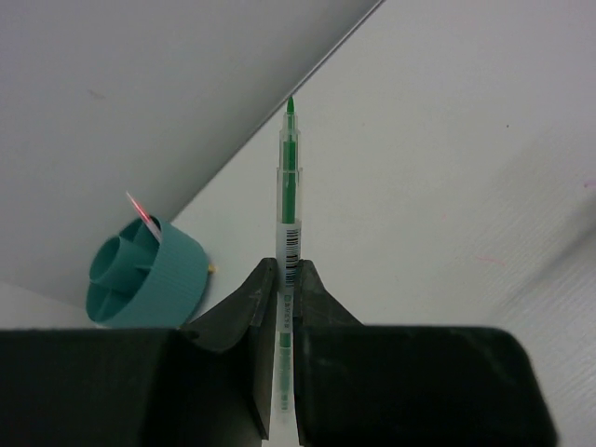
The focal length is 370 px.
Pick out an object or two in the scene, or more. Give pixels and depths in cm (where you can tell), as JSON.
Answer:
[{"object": "red pen", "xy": [142, 212], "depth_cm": 46.5}, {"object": "clear-barrelled green pen", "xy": [290, 187]}, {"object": "round teal pot", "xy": [145, 280], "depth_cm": 40.0}]

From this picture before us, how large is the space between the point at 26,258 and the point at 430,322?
679mm

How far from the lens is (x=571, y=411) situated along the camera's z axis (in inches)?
8.71

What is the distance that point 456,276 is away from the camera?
0.30 meters

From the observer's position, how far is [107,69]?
0.53m

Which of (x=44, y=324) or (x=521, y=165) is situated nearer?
(x=521, y=165)

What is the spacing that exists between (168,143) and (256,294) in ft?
1.93

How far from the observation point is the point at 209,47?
1.866 ft

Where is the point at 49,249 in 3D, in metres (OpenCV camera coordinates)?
(-0.448, 0.037, 0.642)

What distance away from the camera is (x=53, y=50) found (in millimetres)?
492

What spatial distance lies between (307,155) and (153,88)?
0.915ft

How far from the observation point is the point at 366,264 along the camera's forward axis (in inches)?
14.19

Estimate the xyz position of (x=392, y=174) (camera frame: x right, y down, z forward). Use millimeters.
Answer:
(100, -59, 397)

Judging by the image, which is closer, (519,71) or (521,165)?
(521,165)

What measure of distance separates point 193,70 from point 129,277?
0.34m

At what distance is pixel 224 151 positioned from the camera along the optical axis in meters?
0.68

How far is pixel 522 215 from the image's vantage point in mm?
296

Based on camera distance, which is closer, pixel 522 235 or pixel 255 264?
pixel 522 235
